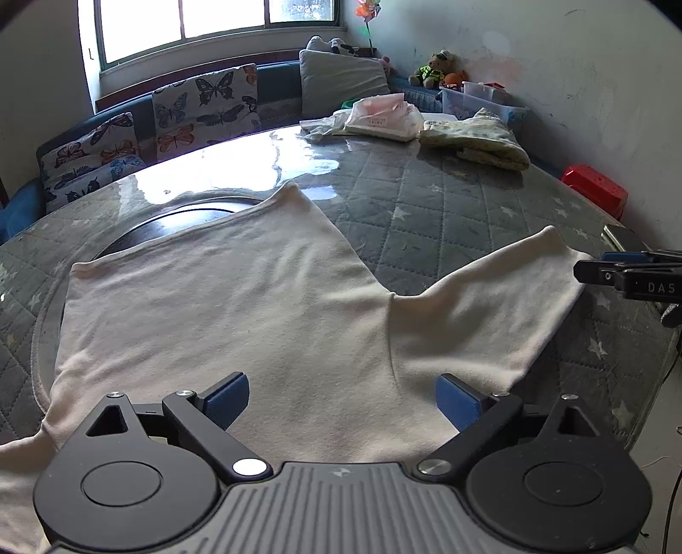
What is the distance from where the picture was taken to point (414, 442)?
152 mm

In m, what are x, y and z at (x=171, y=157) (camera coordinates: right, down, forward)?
(-0.908, -0.751, 1.367)

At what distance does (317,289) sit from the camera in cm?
23.8

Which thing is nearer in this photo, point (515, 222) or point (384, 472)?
point (384, 472)

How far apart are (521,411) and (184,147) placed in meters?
1.793

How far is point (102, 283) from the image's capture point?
0.251 m

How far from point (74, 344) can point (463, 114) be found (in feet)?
5.801

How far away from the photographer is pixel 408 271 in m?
0.262

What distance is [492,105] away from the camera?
3.976 ft

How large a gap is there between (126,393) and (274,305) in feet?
0.420

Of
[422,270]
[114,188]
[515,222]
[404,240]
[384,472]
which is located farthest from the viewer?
[114,188]

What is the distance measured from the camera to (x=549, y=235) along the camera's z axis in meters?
0.280

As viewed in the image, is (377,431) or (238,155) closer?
(377,431)

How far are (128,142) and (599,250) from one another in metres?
1.912

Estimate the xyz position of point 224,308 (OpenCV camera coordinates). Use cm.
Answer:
(-9.1, 0.6, 23.1)

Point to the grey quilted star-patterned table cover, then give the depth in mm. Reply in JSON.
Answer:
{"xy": [426, 204], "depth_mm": 340}

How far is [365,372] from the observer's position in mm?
187

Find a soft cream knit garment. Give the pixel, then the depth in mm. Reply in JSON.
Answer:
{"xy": [239, 307], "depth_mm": 232}

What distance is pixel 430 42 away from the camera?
5.046 feet
